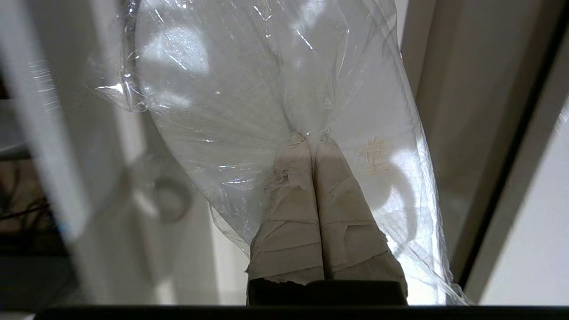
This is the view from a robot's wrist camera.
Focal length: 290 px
Seen from the camera, the spot at pixel 515,170 lies at a depth of 7.8 inches.
Between the spot at pixel 430,115 and the spot at pixel 221,247, the one closer to the camera is the spot at pixel 430,115.
The spot at pixel 221,247 lies at a distance from the spot at pixel 529,190 of about 14.1 inches.
The photo places the spot at pixel 526,225 at a depth of 7.5 inches.
